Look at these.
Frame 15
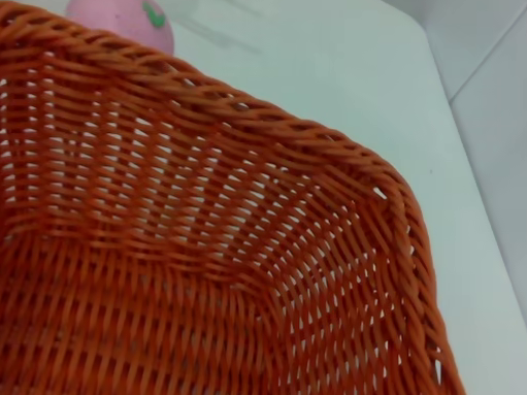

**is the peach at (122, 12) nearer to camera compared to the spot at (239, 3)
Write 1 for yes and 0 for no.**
1

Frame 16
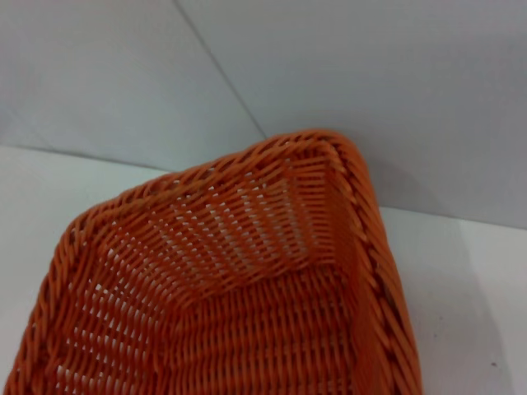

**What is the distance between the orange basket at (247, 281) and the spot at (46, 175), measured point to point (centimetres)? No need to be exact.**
32

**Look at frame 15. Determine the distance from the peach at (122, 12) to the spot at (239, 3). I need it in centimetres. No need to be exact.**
22

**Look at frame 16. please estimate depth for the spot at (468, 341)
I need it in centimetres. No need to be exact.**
27

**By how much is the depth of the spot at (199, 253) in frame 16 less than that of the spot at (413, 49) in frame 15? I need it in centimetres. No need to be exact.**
27

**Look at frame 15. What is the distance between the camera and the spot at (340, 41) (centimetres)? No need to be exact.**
56

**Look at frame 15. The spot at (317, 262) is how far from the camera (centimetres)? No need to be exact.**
27

